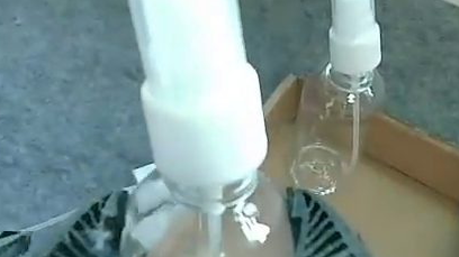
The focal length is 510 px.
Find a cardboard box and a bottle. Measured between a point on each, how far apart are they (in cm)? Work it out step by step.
Cardboard box: at (447, 222), depth ≈ 30.0 cm
Bottle: at (341, 97), depth ≈ 24.8 cm
Gap across the image ≈ 10.4 cm
Depth gap = 30.0 - 24.8 = 5.2 cm
Total distance = √(gap across the image² + depth gap²) = √(10.4² + 5.2²) = 11.6 cm
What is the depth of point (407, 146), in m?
0.300
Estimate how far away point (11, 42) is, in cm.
39.1
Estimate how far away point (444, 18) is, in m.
0.403
